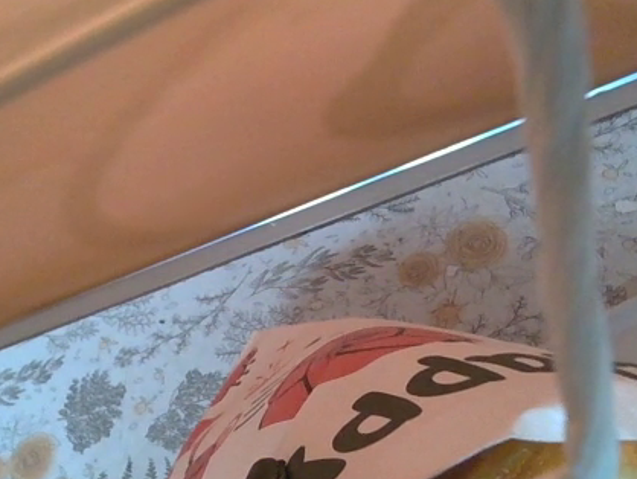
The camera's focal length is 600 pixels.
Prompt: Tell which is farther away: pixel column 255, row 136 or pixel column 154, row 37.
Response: pixel column 255, row 136

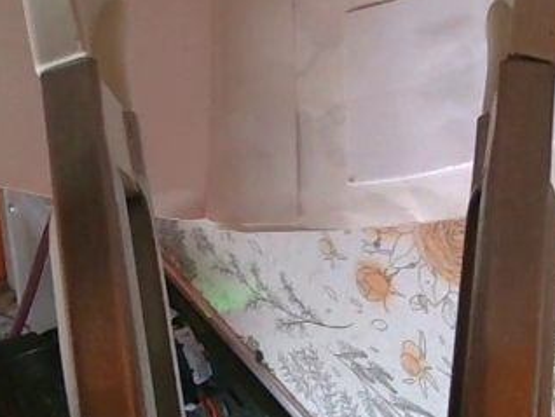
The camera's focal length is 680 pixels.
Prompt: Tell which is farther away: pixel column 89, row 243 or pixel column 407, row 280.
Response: pixel column 407, row 280

